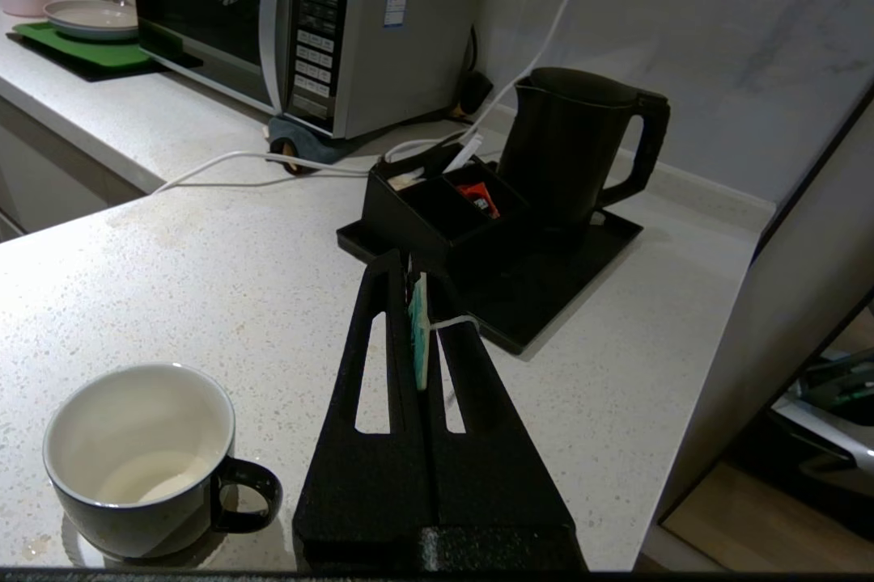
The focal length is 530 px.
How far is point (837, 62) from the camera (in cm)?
66.6
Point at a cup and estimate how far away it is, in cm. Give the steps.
Pixel: (137, 445)
Edge pixels: (100, 376), (197, 538)
Size in the image = sqrt((197 - 100)^2 + (538 - 376)^2) = 189 px
Real size ≈ 10.3 cm
Distance from the camera = focal length * real size / size in the image = 530 * 10.3 / 189 = 28.9 cm
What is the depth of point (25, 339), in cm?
43.0
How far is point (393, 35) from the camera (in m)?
0.744
